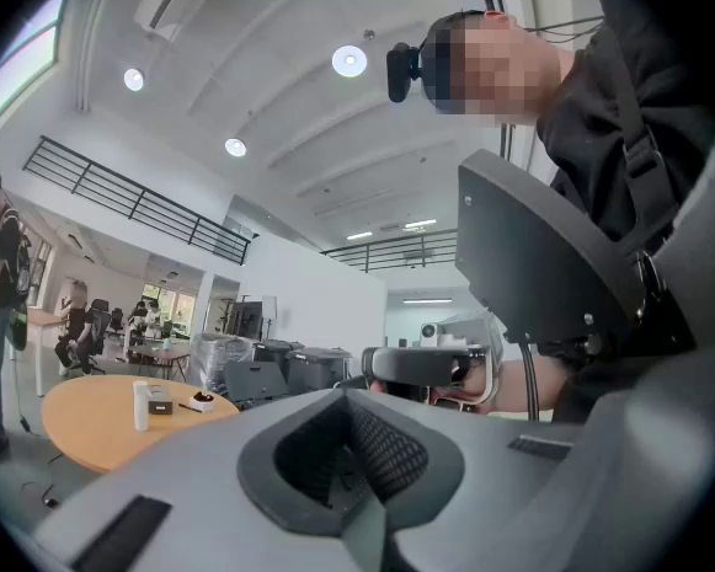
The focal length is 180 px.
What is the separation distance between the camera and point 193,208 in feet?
13.81

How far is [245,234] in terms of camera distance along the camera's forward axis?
8.12 meters

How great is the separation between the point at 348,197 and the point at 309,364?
7084mm

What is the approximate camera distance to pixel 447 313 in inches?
210.61

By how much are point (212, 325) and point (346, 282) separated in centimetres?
879.2

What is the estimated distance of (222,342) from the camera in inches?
71.45

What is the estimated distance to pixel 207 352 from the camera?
1.70 m

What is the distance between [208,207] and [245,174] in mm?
1961

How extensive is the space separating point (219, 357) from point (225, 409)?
101.7 centimetres

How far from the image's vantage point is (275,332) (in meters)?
3.95

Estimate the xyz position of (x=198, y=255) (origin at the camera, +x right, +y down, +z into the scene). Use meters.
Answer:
(-4.512, -0.925, 4.238)

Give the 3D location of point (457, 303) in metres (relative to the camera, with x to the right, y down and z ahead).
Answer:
(3.009, 0.503, 5.241)

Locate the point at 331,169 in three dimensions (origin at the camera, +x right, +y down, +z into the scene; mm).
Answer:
(-902, -4296, 6132)

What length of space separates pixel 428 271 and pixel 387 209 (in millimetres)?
4289

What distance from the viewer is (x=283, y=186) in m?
7.02

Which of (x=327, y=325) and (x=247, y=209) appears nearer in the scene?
(x=327, y=325)

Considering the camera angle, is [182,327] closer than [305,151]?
No

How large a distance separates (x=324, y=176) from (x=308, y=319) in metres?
5.59

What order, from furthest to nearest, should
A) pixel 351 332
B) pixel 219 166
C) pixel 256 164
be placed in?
pixel 256 164, pixel 219 166, pixel 351 332

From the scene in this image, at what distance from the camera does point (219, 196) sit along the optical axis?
491.2 cm

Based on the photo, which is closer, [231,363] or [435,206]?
[231,363]

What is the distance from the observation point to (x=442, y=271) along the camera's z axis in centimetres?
458.4

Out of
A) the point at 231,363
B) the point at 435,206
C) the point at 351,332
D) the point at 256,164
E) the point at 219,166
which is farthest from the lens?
the point at 435,206
